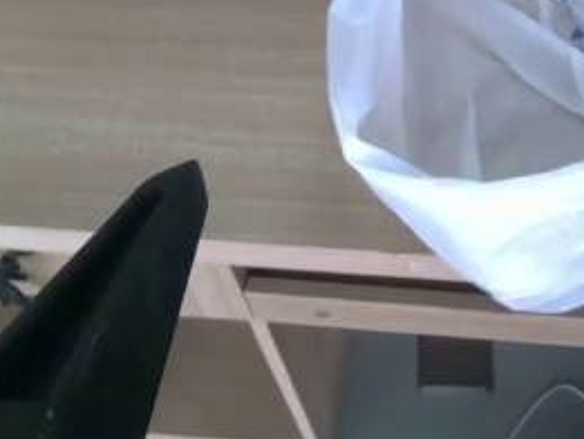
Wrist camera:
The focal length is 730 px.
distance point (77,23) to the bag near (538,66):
31.8 cm
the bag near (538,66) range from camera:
46.7 cm
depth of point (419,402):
103.4 cm
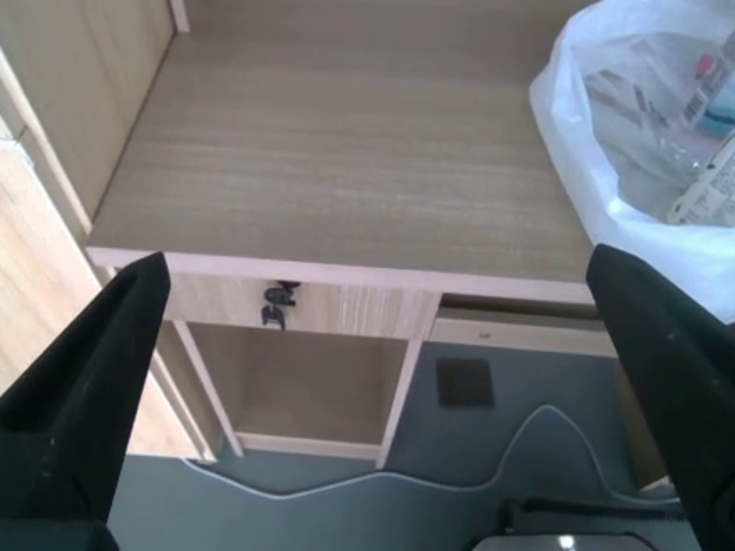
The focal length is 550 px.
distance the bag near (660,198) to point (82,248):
49.5 cm
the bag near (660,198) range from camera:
50.5 cm
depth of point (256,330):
102.3 cm
